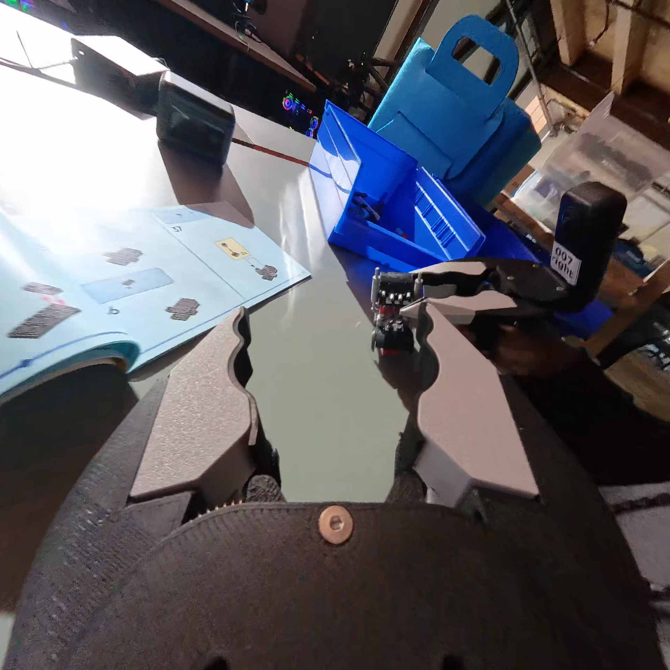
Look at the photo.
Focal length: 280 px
Of point 446,215 and the tabletop at 312,399, which is a longer way from the camera?
A: point 446,215 B: the tabletop at 312,399
A

the camera and point 133,255 less than 0.09 meters apart?
A: No B: Yes
A

Estimate how far from the lens point 546,466 is.
A: 0.063 meters B: 0.135 meters C: 0.030 meters D: 0.014 meters
A

